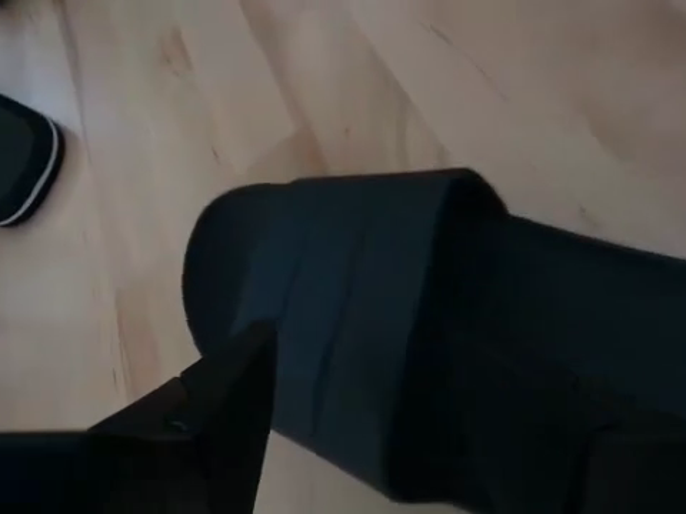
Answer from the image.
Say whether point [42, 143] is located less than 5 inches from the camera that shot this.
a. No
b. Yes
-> a
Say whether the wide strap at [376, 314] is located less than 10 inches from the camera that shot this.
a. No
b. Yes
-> b
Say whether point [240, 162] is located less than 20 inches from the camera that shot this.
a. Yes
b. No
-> a
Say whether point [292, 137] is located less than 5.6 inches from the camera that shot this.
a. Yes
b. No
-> b
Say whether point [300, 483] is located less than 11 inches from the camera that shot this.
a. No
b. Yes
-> b
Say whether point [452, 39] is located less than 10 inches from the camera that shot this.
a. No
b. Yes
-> b
